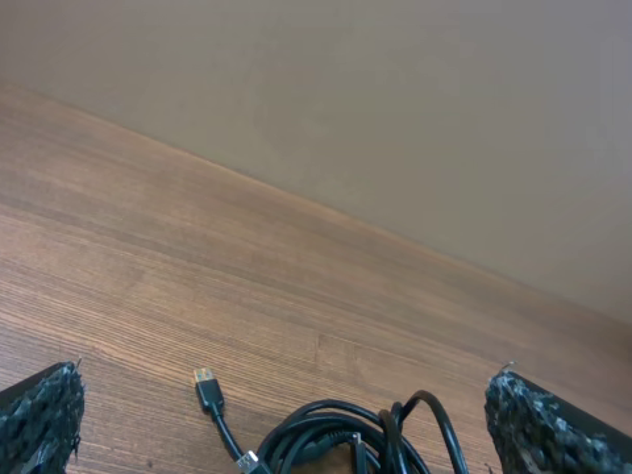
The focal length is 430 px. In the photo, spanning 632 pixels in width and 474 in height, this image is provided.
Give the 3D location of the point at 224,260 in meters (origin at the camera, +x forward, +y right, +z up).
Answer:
(0.420, -0.091, -0.023)

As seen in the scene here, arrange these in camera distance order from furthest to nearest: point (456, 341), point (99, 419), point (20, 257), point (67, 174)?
point (456, 341), point (67, 174), point (20, 257), point (99, 419)

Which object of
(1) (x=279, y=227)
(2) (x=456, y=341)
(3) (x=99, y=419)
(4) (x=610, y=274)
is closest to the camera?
(3) (x=99, y=419)

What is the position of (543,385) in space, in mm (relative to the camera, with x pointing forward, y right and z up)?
(475, 246, -161)

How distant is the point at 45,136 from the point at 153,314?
298mm

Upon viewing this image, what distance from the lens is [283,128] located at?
58.7 cm

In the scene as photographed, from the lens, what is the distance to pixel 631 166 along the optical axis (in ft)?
2.026

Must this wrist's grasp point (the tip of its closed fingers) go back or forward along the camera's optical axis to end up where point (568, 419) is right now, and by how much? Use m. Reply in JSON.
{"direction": "back", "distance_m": 0.021}

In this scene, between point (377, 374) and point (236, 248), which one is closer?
point (377, 374)

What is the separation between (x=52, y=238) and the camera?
34.2 cm

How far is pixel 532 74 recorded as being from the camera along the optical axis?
55.8 cm

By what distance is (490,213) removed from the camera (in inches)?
25.65

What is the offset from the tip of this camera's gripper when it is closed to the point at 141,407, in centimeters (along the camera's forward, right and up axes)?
(16.2, -10.1, -7.1)

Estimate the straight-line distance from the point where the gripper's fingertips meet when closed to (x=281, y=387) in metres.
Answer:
0.236

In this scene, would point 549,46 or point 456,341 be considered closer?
point 456,341

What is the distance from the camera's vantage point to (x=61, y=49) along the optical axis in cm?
53.4

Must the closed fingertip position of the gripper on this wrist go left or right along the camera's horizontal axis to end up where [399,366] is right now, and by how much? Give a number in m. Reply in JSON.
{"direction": "right", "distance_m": 0.083}

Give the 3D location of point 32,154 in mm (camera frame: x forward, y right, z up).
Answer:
(432, -300, 87)

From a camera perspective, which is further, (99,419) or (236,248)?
(236,248)

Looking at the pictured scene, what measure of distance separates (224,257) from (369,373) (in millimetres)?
177

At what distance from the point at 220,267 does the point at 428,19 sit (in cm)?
39.1

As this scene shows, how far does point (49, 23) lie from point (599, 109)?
0.721 meters

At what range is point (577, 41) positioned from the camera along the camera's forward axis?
0.540 m

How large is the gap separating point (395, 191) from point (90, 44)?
45.8 cm

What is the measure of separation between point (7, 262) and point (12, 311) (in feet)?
0.166

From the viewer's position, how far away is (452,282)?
23.65 inches

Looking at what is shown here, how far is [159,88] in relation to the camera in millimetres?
560
